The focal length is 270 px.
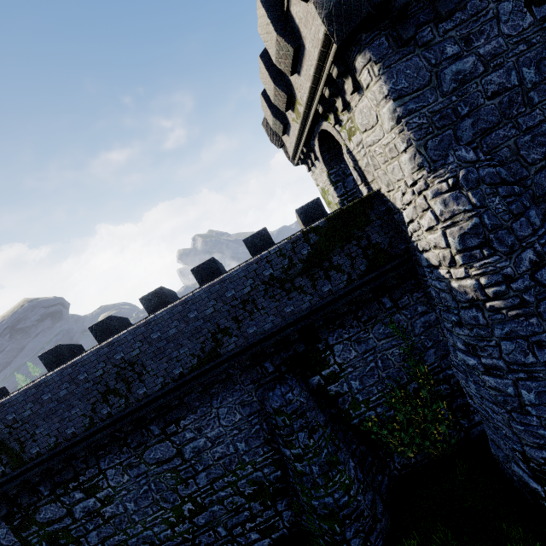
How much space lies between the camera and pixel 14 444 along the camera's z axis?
9.84m

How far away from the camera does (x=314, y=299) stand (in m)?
9.55

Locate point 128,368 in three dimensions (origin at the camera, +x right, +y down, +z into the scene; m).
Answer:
(-5.11, 3.39, 9.66)

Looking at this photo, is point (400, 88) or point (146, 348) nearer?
point (400, 88)

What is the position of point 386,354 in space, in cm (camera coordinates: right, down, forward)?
(430, 308, 1031)

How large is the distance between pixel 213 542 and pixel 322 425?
690cm

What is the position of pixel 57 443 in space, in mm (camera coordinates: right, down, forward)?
(-7792, 6156, 9875)

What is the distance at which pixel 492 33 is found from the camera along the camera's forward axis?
6367 mm

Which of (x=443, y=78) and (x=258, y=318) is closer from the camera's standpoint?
(x=443, y=78)

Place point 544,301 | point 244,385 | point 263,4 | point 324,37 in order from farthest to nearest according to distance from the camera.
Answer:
point 244,385 > point 263,4 > point 324,37 > point 544,301

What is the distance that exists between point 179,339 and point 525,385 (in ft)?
32.5

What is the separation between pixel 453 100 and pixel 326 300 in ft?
20.9

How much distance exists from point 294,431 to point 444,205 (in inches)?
329

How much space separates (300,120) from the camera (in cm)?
1113

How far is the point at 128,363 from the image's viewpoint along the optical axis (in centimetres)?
963

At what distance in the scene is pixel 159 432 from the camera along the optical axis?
10.4m

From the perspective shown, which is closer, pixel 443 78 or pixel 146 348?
pixel 443 78

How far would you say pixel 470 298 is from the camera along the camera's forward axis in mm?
6918

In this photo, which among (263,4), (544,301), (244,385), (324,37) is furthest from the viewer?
(244,385)

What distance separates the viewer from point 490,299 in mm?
6711

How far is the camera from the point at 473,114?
6535 millimetres

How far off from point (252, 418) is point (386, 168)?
9897 mm

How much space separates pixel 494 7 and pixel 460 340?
822cm
